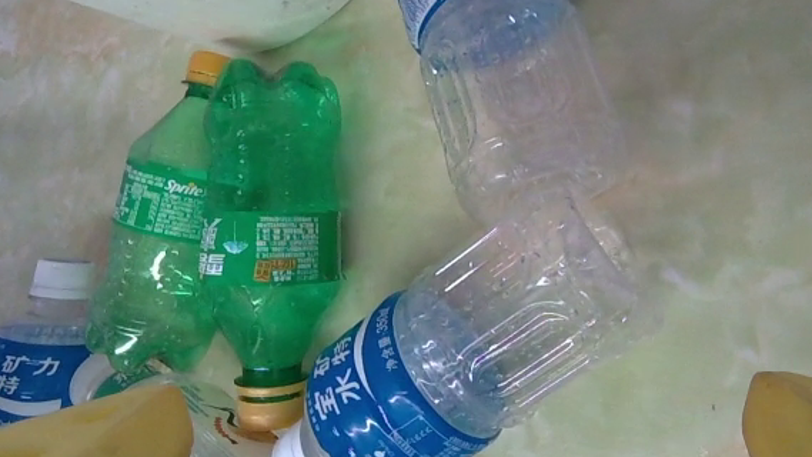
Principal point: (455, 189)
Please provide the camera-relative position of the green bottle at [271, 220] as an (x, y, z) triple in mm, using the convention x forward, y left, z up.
[231, 76, -13]
